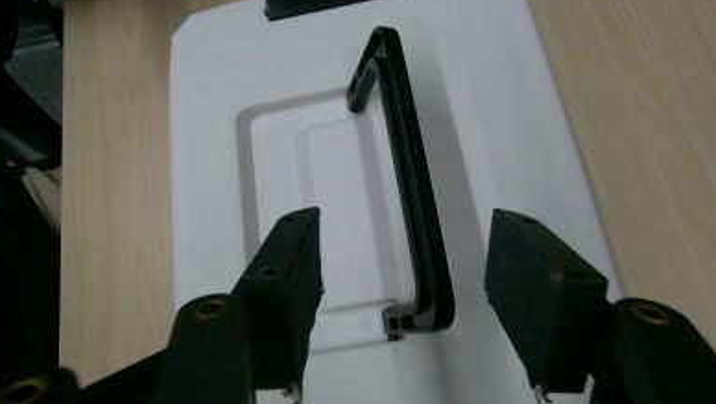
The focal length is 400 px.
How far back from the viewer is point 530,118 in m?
0.166

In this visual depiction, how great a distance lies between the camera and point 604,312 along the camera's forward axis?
0.069 metres

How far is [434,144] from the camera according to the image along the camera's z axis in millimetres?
168

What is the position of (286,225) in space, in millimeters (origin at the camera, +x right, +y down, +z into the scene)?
(-16, 6, 92)

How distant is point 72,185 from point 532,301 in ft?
1.307

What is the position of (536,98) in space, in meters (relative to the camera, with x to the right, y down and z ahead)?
(0.075, -0.044, 0.168)

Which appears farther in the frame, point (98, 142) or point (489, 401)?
point (98, 142)

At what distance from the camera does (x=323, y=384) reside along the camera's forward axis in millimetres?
149

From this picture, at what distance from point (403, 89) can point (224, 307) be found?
0.278 ft

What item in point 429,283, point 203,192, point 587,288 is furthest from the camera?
point 203,192

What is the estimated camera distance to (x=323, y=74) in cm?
18.6

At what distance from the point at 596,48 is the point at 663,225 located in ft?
0.498

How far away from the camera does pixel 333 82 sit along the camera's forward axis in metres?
0.184

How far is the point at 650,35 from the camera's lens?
32.4 centimetres

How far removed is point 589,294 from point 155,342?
324mm

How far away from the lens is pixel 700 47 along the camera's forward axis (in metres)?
0.317

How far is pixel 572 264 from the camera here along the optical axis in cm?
7.2

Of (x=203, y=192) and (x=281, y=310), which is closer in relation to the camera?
(x=281, y=310)

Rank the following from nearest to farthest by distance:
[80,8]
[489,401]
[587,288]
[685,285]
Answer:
[587,288], [489,401], [685,285], [80,8]

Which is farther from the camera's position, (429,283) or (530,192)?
(530,192)

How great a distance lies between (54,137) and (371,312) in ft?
2.128

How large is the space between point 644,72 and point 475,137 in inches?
9.75

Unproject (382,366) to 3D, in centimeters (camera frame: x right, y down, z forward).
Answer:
(0.9, 6.1, 14.9)
